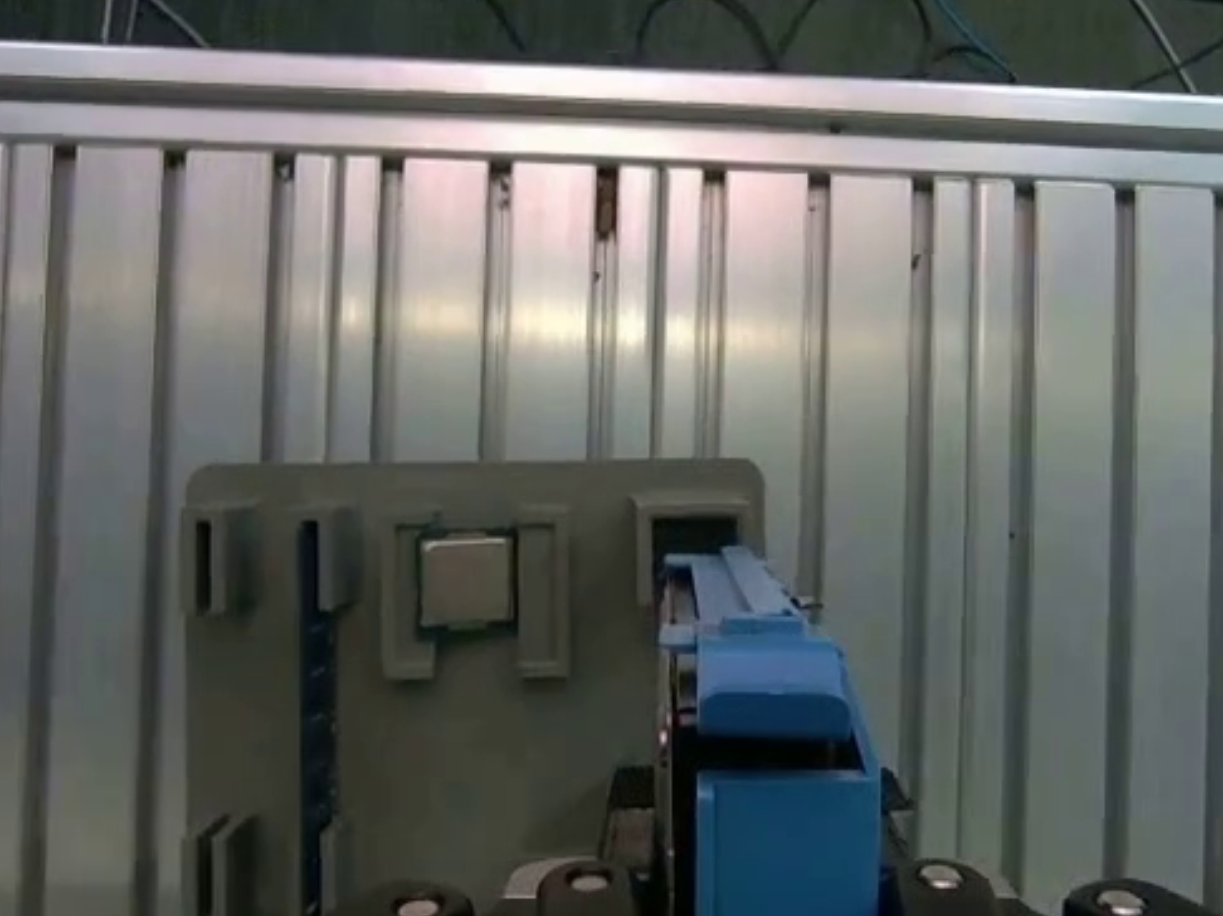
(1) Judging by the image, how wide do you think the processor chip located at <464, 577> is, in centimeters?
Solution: Approx. 3.1 centimeters
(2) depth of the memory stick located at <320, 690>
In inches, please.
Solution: Approx. 13.7 inches
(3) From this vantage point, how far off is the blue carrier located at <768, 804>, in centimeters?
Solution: Approx. 11.3 centimeters
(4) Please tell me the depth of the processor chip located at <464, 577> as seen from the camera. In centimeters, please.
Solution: Approx. 35.0 centimeters
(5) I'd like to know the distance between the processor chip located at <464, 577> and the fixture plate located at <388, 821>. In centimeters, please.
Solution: Approx. 9.3 centimeters
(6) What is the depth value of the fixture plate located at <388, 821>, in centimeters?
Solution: Approx. 35.5 centimeters
